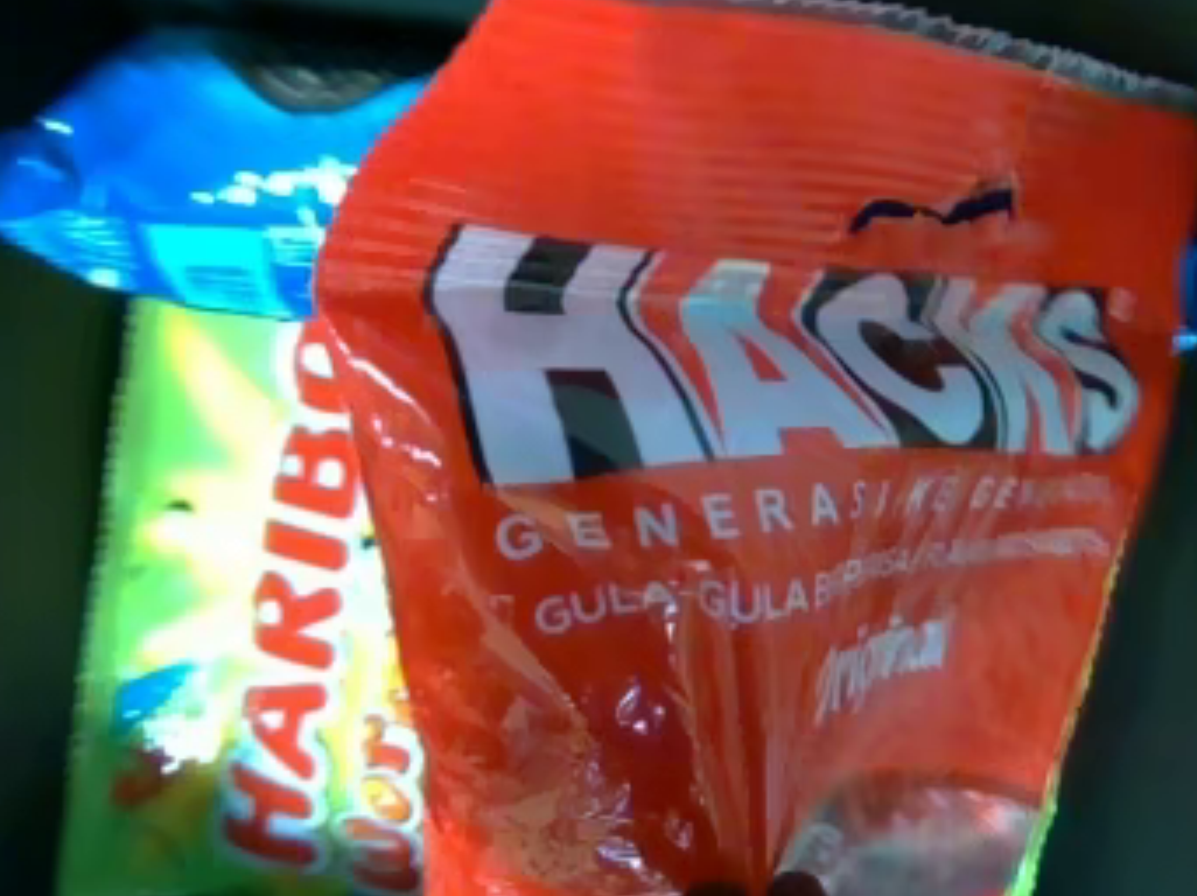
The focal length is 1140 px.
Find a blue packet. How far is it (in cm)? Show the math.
Pixel: (166, 187)
Endpoints: (164, 294), (195, 33)
Span in pixels = sqrt((195 - 164)^2 + (294 - 33)^2) = 263 px
Real span ≈ 4.0 cm
Distance from the camera = focal length * real span / span in pixels = 1140 * 4.0 / 263 = 17.3 cm
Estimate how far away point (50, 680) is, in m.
0.20
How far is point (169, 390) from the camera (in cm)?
20.5
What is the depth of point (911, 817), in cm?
11.6
